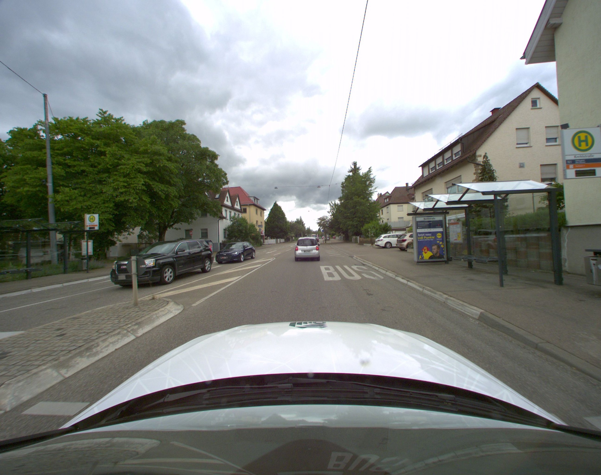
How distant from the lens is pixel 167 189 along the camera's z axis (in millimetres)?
19632

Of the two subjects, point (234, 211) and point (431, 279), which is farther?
point (234, 211)

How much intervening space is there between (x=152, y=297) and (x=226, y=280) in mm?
3022

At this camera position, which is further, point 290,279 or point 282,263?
point 282,263

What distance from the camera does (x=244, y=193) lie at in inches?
2100

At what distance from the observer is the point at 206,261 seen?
36.7 feet

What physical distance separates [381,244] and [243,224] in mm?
21569

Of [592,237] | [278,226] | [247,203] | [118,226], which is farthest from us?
[278,226]

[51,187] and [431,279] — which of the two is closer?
[431,279]

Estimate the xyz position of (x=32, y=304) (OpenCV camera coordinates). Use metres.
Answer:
(-7.60, 1.89, 6.27)

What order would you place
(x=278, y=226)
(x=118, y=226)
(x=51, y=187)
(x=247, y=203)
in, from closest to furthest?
(x=51, y=187) < (x=118, y=226) < (x=247, y=203) < (x=278, y=226)

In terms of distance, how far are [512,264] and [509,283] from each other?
12.7ft

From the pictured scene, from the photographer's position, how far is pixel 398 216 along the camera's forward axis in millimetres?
51029

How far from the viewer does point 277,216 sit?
2588 inches

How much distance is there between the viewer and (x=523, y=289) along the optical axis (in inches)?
201

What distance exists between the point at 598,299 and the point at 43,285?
17.0 metres

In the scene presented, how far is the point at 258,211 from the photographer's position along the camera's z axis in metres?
54.4

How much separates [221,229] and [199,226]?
10.1 feet

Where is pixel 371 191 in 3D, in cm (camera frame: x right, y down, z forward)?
(1207, -791, 4062)

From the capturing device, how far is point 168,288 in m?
7.50

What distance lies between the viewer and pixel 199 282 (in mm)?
8202

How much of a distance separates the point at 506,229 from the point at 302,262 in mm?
9536

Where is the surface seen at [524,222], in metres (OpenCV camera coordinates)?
(7.65, -0.46, 7.81)
